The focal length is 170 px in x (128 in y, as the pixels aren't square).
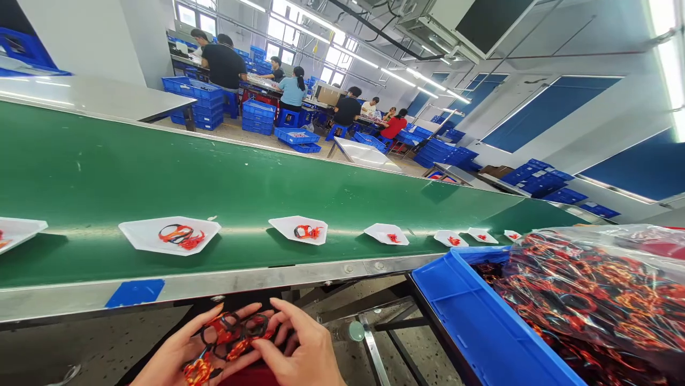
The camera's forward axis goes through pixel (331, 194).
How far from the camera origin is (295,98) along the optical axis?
233.2 cm

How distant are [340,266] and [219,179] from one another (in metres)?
0.410

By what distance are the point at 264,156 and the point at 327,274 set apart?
0.537 meters

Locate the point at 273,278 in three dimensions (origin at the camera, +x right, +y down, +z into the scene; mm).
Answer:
(-100, 191, 287)

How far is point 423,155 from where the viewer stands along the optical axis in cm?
405.1

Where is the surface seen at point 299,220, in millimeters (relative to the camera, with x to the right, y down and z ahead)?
(-72, 76, 370)

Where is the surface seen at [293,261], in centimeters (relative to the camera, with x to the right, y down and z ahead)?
(-7.4, 17.2, 32.4)

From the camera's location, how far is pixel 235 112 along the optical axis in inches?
97.79

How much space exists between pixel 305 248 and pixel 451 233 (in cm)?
51.6

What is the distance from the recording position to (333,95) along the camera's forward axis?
105.28 inches

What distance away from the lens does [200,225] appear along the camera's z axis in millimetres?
294

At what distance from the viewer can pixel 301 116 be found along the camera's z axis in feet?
10.082

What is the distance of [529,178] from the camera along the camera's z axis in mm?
5502

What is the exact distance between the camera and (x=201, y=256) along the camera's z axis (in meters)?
0.293

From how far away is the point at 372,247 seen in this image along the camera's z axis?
409 mm
